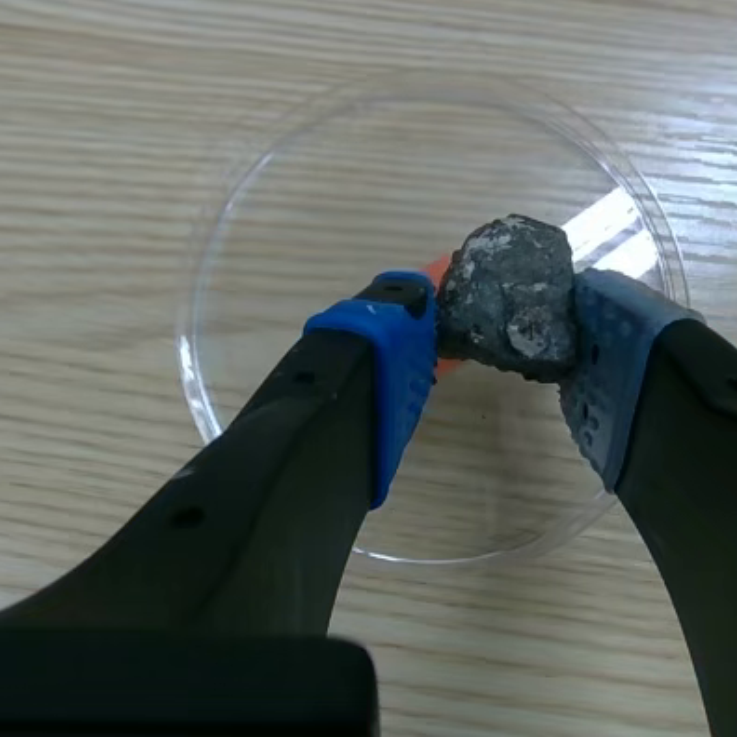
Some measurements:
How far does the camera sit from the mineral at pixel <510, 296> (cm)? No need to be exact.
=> 13
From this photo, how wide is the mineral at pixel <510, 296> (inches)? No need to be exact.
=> 1
